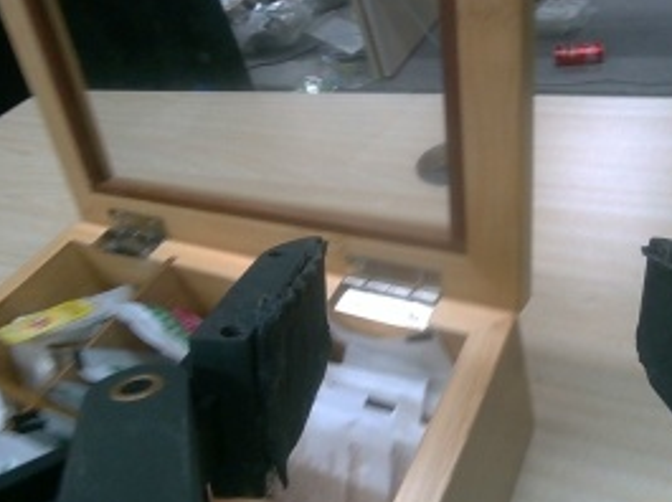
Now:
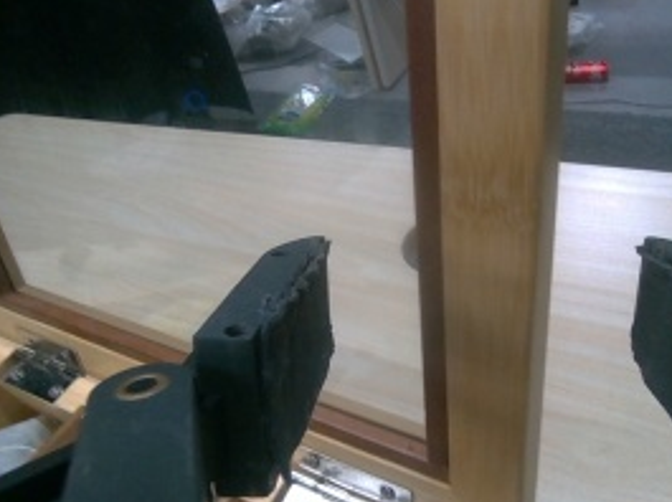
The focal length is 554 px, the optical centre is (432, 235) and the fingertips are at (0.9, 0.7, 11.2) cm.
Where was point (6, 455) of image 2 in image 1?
[108, 303]
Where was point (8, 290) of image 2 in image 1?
[103, 180]
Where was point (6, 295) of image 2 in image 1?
[102, 183]
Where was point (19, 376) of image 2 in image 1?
[113, 247]
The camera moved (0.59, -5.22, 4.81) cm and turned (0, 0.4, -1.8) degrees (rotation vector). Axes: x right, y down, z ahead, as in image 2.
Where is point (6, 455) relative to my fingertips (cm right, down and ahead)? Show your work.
In image 1: (108, 303)
Lens distortion: small
Without the rotation = (108, 303) rotated by (0, -0.4, 1.8) degrees = (101, 293)
Shift in y = 293 - 455 = -162 px
Pixels from centre = 293 - 235 = 58 px
Depth = (focal length * move down - pixels from centre * move ahead) / shift = (554 * (-5.22) - 58 * 4.81) / (-162) = (-2891.88 - 278.98) / (-162) = -3170.86 / (-162) = 19.6 cm
Right of the camera ~ -15.3 cm
Down from the camera ~ 7.9 cm
From the fingertips = (right, down, depth) - fingertips = (-15.3, 7.9, 19.6) - (0.9, 0.7, 11.2) = (-16.2, 7.2, 8.4) cm
Between the fingers? no
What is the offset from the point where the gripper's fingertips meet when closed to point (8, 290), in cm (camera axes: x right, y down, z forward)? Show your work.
In image 1: (103, 180)
Lens distortion: small
Without the rotation = (103, 180) rotated by (0, -0.4, 1.8) degrees = (100, 169)
Shift in y = 169 - 290 = -121 px
Pixels from centre = 169 - 235 = -66 px
Depth = (focal length * move down - pixels from centre * move ahead) / shift = (554 * (-5.22) - (-66) * 4.81) / (-121) = (-2891.88 - (-317.46)) / (-121) = -2574.42 / (-121) = 21.3 cm
Right of the camera ~ -16.5 cm
Down from the camera ~ 2.1 cm
From the fingertips = (right, down, depth) - fingertips = (-16.5, 2.1, 21.3) - (0.9, 0.7, 11.2) = (-17.4, 1.4, 10.1) cm
Between the fingers? no
